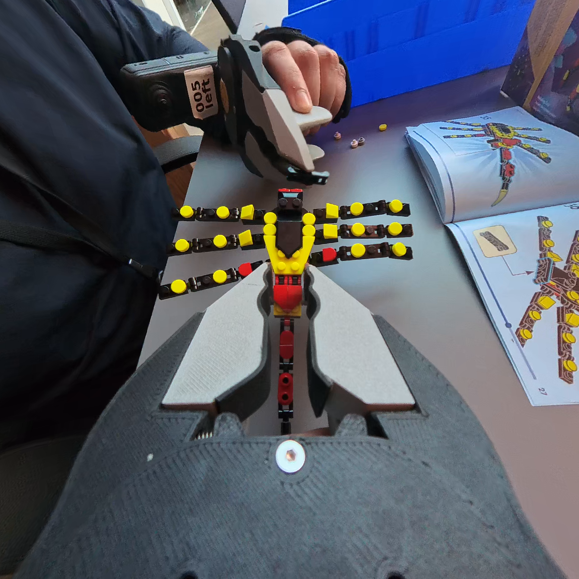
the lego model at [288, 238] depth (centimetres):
14.6
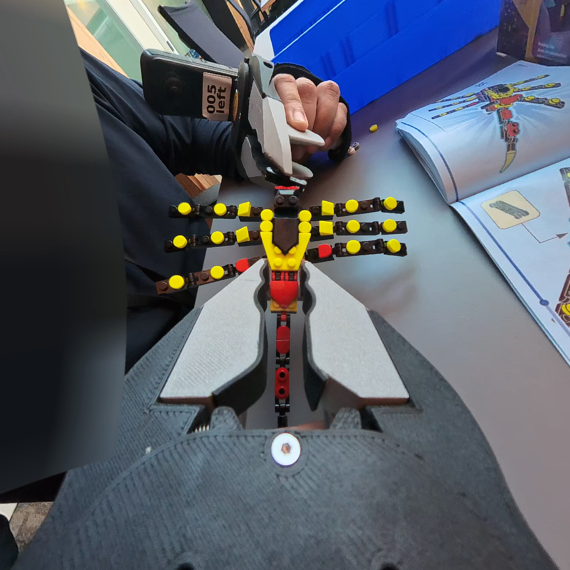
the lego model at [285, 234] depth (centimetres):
14.6
